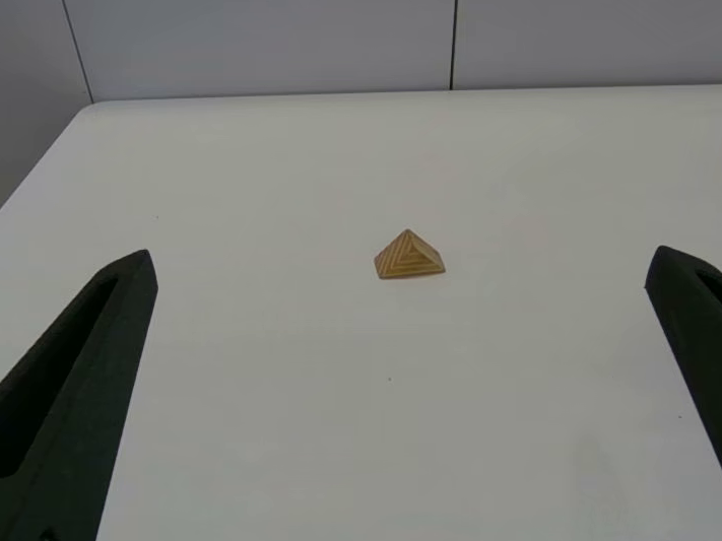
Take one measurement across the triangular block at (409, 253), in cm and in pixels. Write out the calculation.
Physical size ≈ 4.3 cm
Edges: (375, 258), (435, 250)
Apparent size = √((435 - 375)² + (258 - 250)²) = 61 px
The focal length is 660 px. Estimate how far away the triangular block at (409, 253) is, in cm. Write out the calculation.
Distance from the camera = focal length · physical size / apparent size = 660 · 4.3 / 61 = 46.5 cm
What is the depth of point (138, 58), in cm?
69.3
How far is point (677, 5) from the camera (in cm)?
66.3
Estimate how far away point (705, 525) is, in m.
0.311
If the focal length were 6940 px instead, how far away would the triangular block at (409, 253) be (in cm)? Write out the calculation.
Distance from the camera = focal length · physical size / apparent size = 6940 · 4.3 / 61 = 489.2 cm
